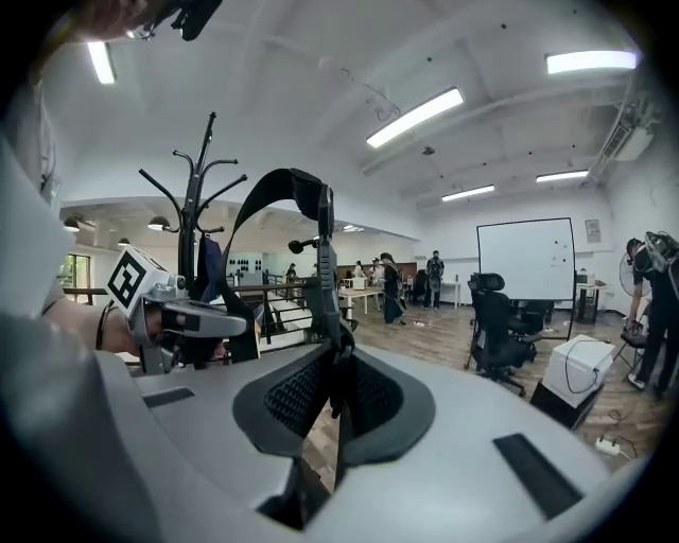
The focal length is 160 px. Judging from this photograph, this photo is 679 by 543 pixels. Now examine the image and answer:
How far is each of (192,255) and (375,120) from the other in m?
3.13

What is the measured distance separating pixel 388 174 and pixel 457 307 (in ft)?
13.91

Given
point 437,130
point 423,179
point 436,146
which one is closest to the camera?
point 437,130

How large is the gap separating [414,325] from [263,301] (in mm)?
2957

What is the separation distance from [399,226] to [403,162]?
1.70 meters

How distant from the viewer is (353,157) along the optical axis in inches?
119.53

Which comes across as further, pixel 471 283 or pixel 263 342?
pixel 471 283

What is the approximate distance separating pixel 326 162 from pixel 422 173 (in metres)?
2.36

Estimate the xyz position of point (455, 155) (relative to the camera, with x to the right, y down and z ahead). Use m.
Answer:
(2.439, -2.381, 2.512)

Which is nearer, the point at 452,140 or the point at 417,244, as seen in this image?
the point at 452,140

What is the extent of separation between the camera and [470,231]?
3.84m

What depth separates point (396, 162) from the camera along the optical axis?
121.58 inches

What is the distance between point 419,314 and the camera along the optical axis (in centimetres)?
379.5

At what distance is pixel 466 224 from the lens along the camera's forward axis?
12.853 ft

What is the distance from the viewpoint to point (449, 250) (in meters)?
4.37

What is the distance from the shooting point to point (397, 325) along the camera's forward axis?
3210mm

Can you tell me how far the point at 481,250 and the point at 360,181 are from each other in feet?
9.22

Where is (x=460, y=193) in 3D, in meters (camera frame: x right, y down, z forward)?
(2.873, -1.775, 3.060)

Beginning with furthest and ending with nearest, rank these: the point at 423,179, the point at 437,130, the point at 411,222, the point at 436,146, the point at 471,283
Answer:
the point at 411,222, the point at 423,179, the point at 471,283, the point at 436,146, the point at 437,130

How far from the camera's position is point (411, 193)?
13.705 feet

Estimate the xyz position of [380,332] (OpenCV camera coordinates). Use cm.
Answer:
(77.5, 122.4, 288.5)

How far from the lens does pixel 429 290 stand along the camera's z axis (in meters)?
4.38

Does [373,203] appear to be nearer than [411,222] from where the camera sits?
Yes
